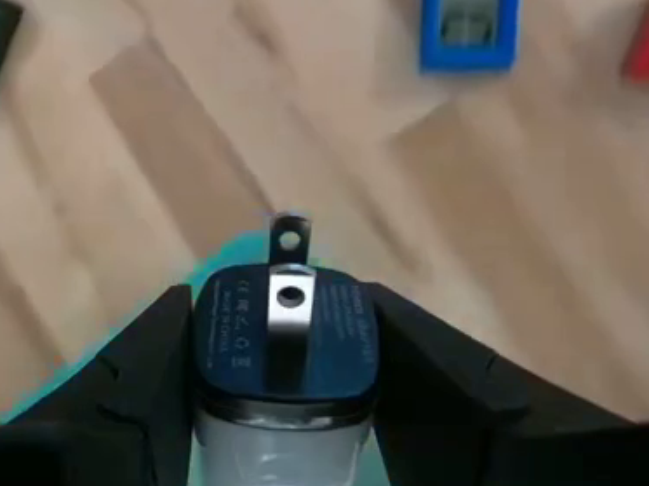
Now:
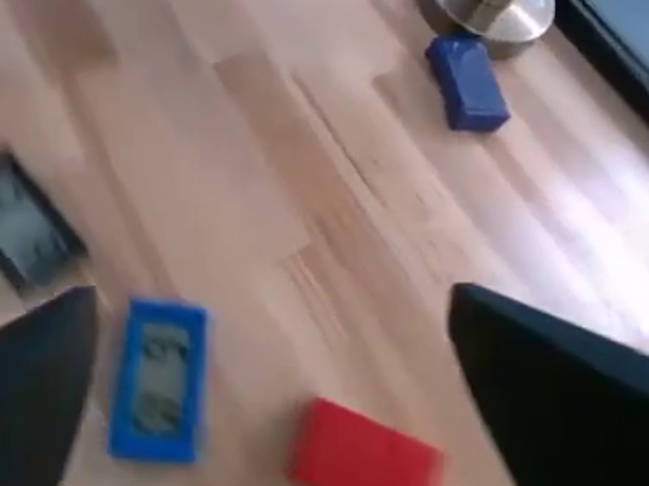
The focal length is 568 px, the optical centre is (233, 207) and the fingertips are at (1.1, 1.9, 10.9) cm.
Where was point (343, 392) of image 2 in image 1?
out of view
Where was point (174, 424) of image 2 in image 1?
[486, 34]
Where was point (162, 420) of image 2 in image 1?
[471, 33]
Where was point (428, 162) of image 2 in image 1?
out of view
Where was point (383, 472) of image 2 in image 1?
out of view
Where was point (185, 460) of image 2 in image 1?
[498, 67]
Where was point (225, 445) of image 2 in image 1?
[547, 51]
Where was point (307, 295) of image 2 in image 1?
out of view
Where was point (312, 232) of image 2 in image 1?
out of view
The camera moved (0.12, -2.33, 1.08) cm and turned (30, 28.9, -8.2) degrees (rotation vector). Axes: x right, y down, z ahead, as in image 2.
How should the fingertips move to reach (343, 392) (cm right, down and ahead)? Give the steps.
Same point in image 1: out of view, so can't triangulate
Estimated depth ~ 25.9 cm
Right of the camera = (x - centre x) * depth / focal length = (343 - 233) * 25.9 / 568 = 5.0 cm
Down from the camera = (y - centre y) * depth / focal length = (392 - 207) * 25.9 / 568 = 8.4 cm
Offset = (right, down, depth) - fingertips = (5.0, 8.4, 25.9) - (1.1, 1.9, 10.9) = (3.9, 6.5, 15.0) cm
Between the fingers? no
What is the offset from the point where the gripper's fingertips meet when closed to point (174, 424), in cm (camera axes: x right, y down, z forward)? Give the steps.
Same point in image 1: (486, 34)
Lens distortion: small
Corrected for the turn = (486, 34) rotated by (-30, -28.9, 8.2) degrees = (177, 360)
Shift in y = 360 - 424 = -64 px
Pixels from centre = 360 - 207 = 153 px
Depth = (focal length * move down - pixels from centre * move ahead) / shift = (568 * (-2.33) - 153 * 1.08) / (-64) = (-1323.44 - 165.24) / (-64) = -1488.68 / (-64) = 23.3 cm
Right of the camera = (x - centre x) * depth / focal length = (174 - 233) * 23.3 / 568 = -2.4 cm
Down from the camera = (y - centre y) * depth / focal length = (424 - 207) * 23.3 / 568 = 8.9 cm
Offset = (right, down, depth) - fingertips = (-2.4, 8.9, 23.3) - (1.1, 1.9, 10.9) = (-3.5, 7.0, 12.4) cm
Between the fingers? no
